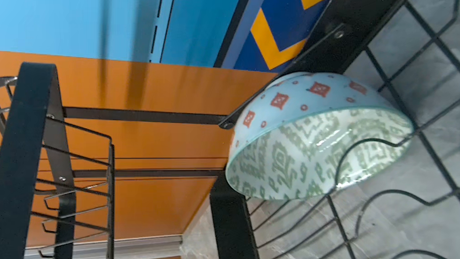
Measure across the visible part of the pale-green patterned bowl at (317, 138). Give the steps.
Real size ≈ 10.8 cm
Edge pixels: (233, 134), (410, 140)
Apparent size = √((410 − 233)² + (140 − 134)²) = 177 px
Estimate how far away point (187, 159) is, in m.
0.532
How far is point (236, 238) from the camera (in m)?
0.368
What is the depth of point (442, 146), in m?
0.170
